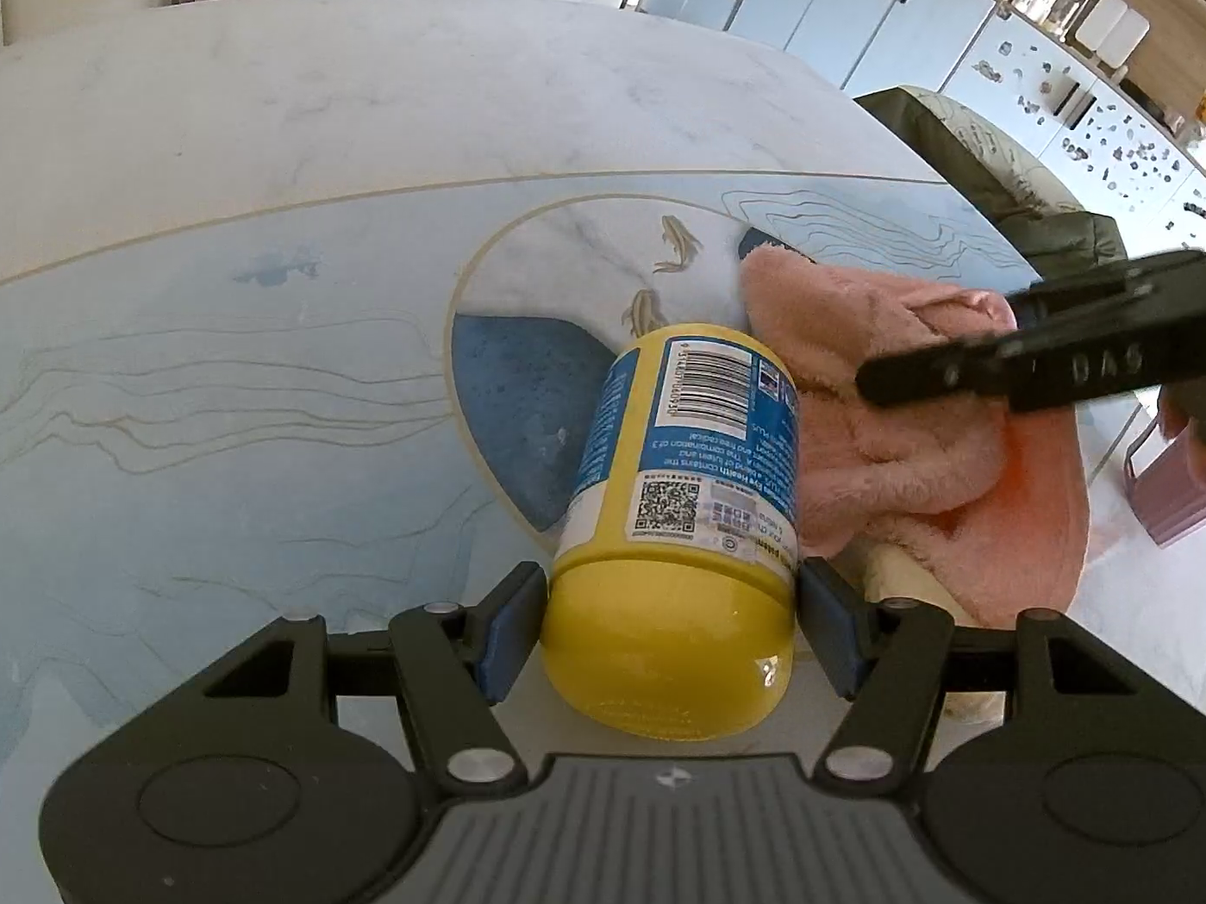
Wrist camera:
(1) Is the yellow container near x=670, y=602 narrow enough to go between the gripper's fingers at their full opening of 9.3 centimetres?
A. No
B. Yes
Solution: B
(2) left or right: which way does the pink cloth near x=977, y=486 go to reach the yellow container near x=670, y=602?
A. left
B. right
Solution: A
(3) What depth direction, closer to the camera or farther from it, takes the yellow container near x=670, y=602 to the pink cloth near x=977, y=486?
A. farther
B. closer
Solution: A
